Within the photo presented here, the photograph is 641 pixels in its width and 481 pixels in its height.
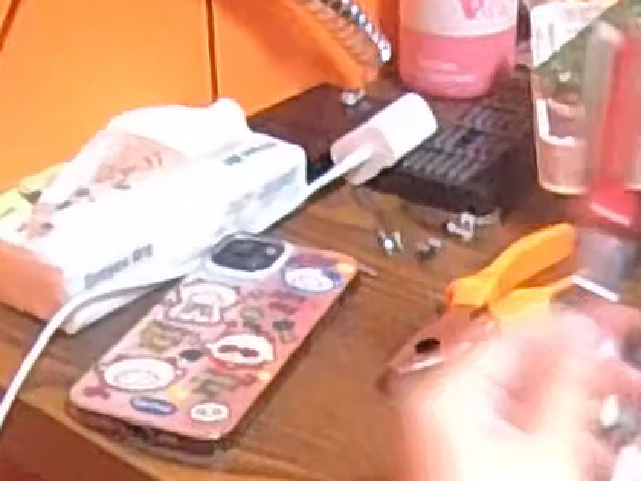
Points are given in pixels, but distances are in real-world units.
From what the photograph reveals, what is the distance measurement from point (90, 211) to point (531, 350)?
24.4 centimetres

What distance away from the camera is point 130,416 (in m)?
0.456

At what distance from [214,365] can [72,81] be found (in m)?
0.183

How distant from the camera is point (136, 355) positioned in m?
0.488

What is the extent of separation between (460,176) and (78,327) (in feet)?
0.696

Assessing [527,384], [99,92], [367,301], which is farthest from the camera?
[99,92]

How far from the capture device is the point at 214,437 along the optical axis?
452 mm

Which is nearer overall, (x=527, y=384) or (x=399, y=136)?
(x=527, y=384)

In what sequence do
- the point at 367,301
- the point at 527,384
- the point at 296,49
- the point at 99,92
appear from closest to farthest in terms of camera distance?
the point at 527,384
the point at 367,301
the point at 99,92
the point at 296,49

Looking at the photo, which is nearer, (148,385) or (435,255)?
(148,385)

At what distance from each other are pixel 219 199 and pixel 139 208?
0.126ft

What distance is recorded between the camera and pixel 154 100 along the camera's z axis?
0.616 metres

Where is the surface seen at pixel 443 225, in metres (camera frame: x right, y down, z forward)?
(0.060, -0.007, 0.585)

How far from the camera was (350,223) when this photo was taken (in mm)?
593

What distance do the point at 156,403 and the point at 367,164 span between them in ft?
0.678

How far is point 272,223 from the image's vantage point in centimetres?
58.0

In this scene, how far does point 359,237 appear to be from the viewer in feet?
1.901

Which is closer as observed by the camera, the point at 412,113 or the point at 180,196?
the point at 180,196

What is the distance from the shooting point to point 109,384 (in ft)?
1.541

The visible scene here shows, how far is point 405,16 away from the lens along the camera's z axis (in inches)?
28.16

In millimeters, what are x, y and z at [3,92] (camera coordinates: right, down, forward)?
(-146, -68, 561)

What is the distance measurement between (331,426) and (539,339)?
0.424ft

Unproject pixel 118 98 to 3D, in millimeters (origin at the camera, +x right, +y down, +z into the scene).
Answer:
(-101, -71, 606)
